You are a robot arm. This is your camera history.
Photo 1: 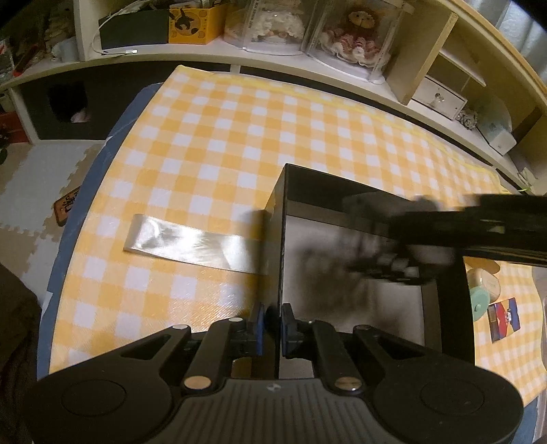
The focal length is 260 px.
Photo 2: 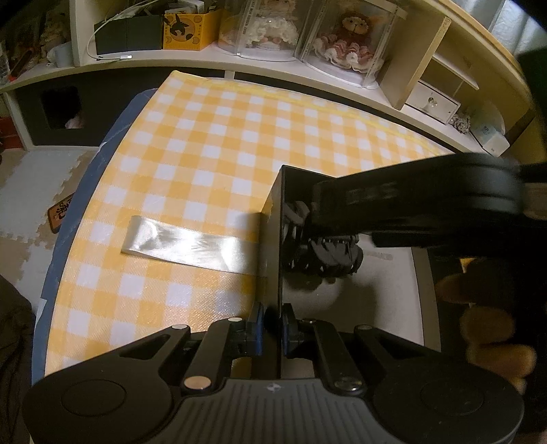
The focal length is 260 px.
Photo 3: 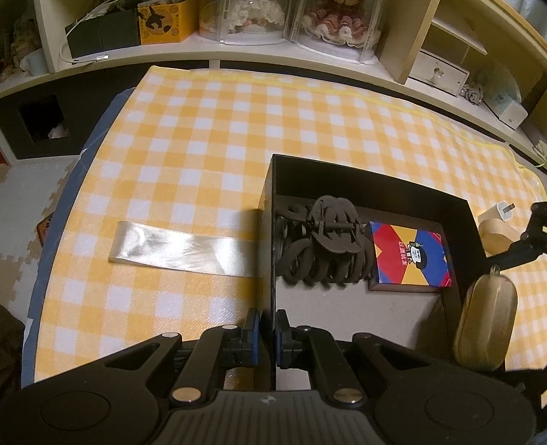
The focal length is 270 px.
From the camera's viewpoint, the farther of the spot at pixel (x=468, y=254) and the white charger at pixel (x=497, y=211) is the white charger at pixel (x=497, y=211).
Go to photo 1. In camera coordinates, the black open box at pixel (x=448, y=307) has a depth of 209 mm.
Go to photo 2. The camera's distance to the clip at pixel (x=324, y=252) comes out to 199 mm.
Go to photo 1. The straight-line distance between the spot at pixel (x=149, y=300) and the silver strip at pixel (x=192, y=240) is 62 mm.
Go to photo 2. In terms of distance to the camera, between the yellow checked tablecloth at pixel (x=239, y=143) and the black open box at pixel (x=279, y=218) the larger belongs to the yellow checked tablecloth.
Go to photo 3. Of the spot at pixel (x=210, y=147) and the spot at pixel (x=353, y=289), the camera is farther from the spot at pixel (x=210, y=147).
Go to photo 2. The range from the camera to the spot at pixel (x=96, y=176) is 218 mm.
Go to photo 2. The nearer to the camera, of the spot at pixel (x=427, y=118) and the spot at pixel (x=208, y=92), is the spot at pixel (x=208, y=92).
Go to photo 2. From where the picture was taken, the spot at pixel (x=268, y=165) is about 271 mm away.
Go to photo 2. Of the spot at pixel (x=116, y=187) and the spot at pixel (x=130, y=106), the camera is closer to the spot at pixel (x=116, y=187).
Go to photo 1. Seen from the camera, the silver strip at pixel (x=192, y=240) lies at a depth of 209 mm.
